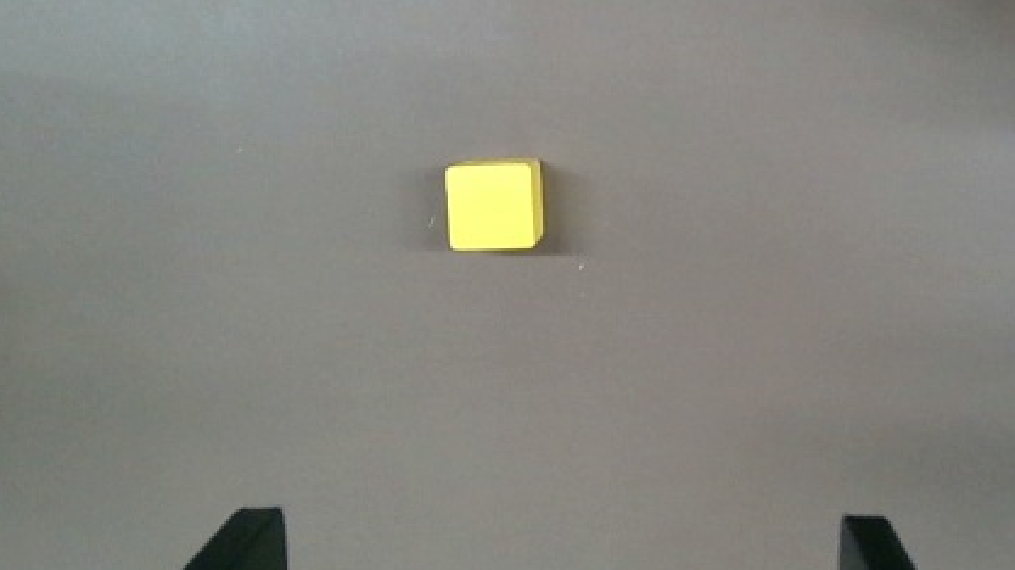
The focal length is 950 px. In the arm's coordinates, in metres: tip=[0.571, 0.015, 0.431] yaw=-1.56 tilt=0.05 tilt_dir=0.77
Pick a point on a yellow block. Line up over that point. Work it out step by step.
Yellow block: pixel (495, 205)
Spot straight below the gripper: (636, 237)
Offset right in the picture ≈ -0.080 m
Offset up in the picture ≈ 0.026 m
Picture right, in the arm's axes = (cos(yaw), sin(yaw)) = (cos(-1.56), sin(-1.56)) = (0.011, -1.000)
Picture up, in the arm's axes = (-sin(yaw), cos(yaw)) = (1.000, 0.011)
Move = offset right × picture right + offset up × picture up = -0.080 × (0.011, -1.000) + 0.026 × (1.000, 0.011) = (0.025, 0.080) m
Goal = tip + move = (0.571, 0.015) + (0.025, 0.080) = (0.596, 0.095) m
Length of the move = √(0.025² + 0.080²) = 0.084 m
Lined up to begin with (within 0.02 m)? 0.084 ≥ 0.02, so no
